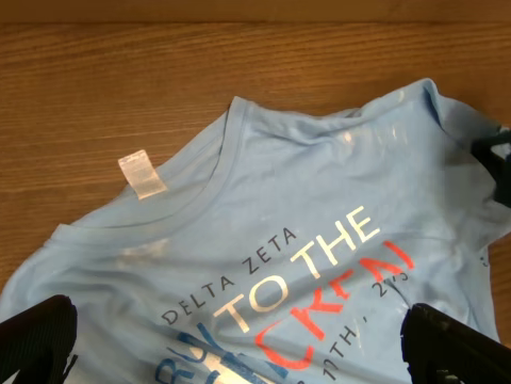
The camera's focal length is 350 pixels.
Question: Is the fabric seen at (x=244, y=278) less than 40 centimetres from the gripper's fingertips? (Y/N)
Answer: Y

Question: What lateral offset separates the small white rectangular label from the gripper's fingertips?
Answer: Left by 9.9 centimetres

Question: Tool tip moves 40 centimetres along its heading. Still short of the small white rectangular label afterwards? (Y/N)
Answer: N

